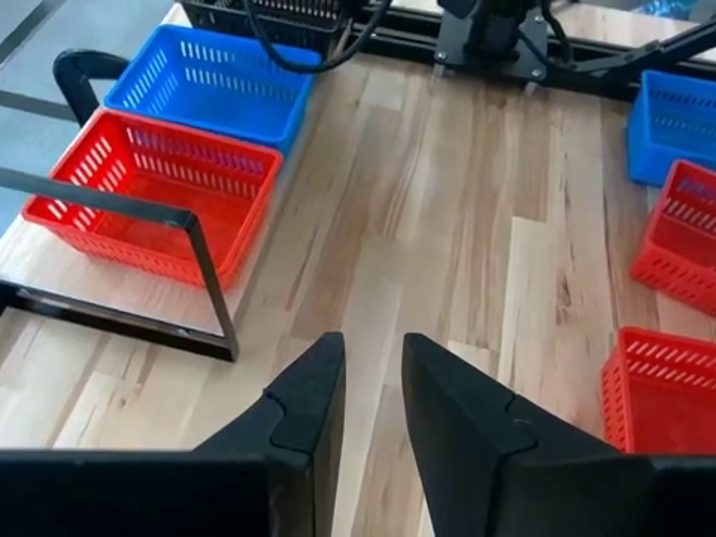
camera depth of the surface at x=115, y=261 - 36.4 centimeters
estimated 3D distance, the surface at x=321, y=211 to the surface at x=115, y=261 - 18.9 centimeters
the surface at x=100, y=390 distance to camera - 36.4 centimeters
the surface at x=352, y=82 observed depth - 56.4 centimeters
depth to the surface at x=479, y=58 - 56.5 centimeters
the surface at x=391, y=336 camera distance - 40.4 centimeters
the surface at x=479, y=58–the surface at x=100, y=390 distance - 51.9 centimeters
